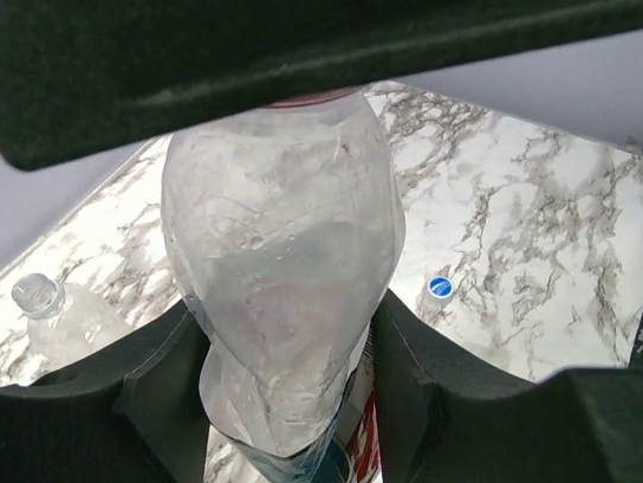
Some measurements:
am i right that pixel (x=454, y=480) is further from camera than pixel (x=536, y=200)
nope
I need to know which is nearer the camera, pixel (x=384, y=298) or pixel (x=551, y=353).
pixel (x=384, y=298)
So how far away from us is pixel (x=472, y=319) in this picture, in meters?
0.525 m
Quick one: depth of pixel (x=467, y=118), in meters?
0.717 m
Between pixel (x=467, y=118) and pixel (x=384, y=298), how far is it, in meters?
0.661 m
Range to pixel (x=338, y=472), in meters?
0.122 m
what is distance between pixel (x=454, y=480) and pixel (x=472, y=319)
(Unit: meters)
0.491 m
